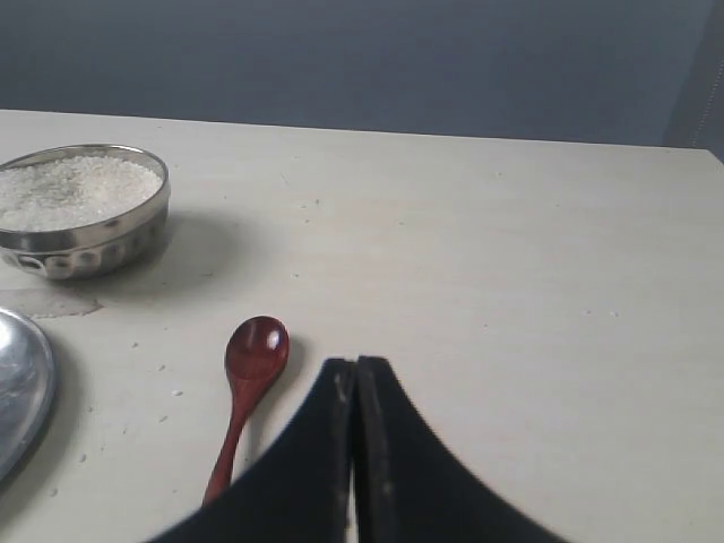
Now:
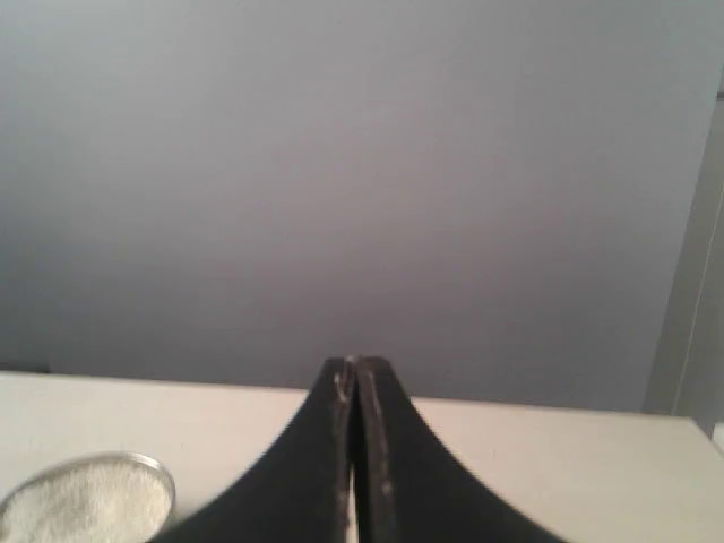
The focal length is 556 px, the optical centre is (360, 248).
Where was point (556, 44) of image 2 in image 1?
out of view
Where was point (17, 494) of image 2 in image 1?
[1, 173]
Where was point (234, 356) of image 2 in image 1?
[229, 121]
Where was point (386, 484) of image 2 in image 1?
on the gripper
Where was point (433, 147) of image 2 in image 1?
out of view
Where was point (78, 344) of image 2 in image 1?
[62, 106]
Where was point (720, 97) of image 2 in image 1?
out of view
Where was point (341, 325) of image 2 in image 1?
[340, 84]
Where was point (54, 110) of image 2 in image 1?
out of view
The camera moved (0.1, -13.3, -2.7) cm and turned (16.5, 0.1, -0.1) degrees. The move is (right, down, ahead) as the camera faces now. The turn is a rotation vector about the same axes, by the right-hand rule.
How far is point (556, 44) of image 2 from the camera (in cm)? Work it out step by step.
In image 1: out of view, so can't triangulate
Depth ≈ 82.5 cm
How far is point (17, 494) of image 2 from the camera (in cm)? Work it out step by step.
In image 1: (1, 173)
Lens distortion: small
Corrected for the turn = (1, 173) rotated by (-16.5, -0.1, 0.1) degrees = (-1, 334)
Shift in y = 334 - 494 = -160 px
Pixels from centre = 334 - 248 = 86 px
Depth = (focal length × move down - pixels from centre × move ahead) / shift = (556 × (-13.3) - 86 × (-2.7)) / (-160) = (-7394.8 - (-232.2)) / (-160) = -7162.6 / (-160) = 44.8 cm
